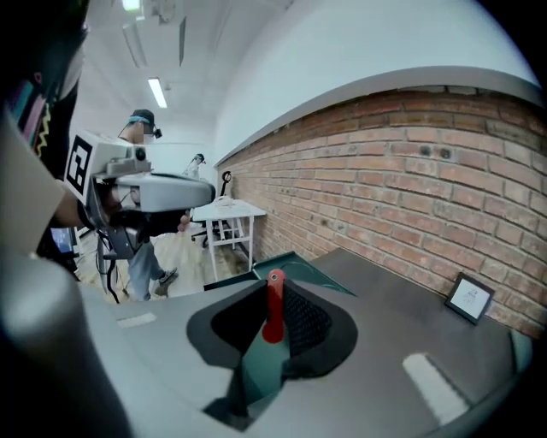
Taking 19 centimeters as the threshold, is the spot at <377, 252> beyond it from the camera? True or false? true
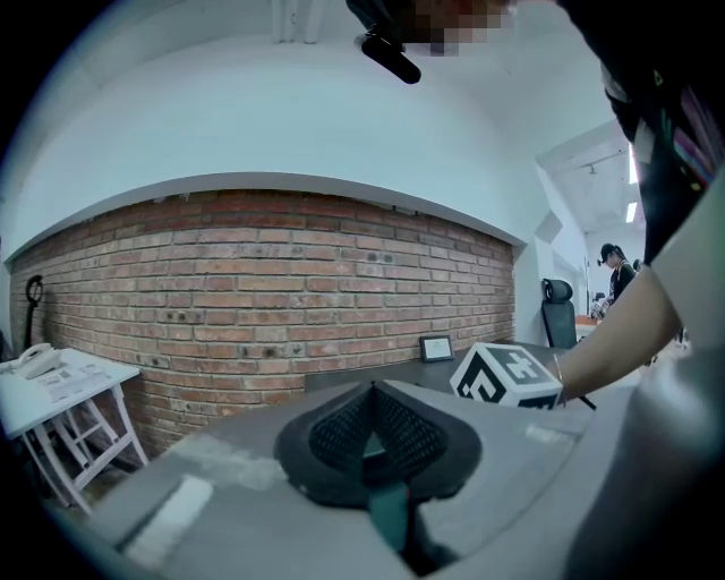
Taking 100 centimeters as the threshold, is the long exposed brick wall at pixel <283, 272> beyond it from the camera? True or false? false
